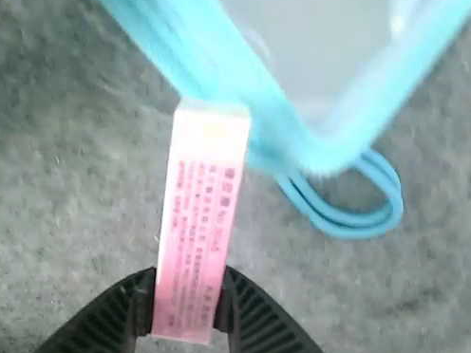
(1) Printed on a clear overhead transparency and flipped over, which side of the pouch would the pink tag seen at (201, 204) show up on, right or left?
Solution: Right.
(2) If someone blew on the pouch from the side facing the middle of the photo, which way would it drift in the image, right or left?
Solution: Right.
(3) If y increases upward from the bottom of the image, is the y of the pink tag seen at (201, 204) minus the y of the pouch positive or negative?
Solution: Negative.
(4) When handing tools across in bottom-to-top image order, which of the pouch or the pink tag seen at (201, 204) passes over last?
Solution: The pouch.
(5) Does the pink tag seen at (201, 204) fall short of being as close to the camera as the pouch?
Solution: No.
